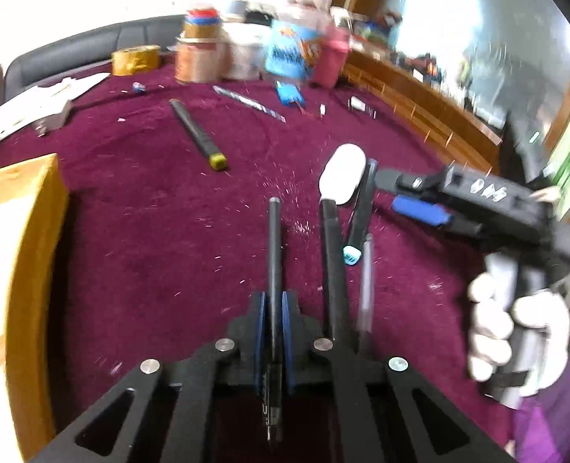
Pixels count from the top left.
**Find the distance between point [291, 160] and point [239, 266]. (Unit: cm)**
13.3 centimetres

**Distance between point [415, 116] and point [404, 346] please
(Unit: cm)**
101.6 centimetres

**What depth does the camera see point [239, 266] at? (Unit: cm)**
15.1 centimetres

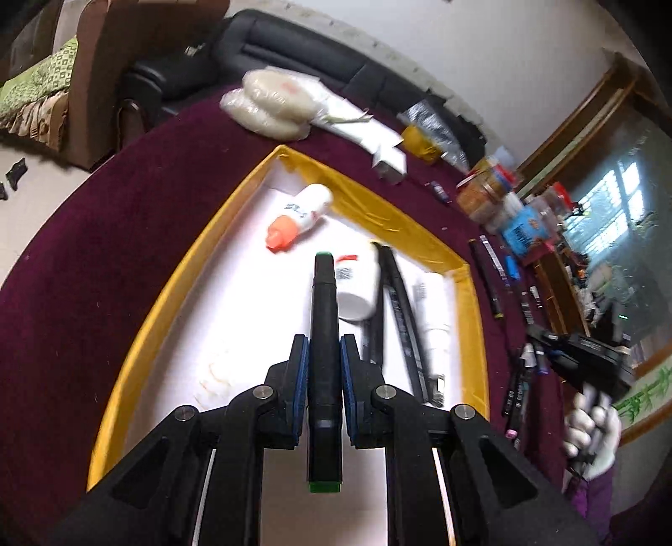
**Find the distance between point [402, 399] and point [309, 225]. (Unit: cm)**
14.7 centimetres

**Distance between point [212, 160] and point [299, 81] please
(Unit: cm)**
34.2 centimetres

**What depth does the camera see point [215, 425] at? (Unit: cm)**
6.4 centimetres

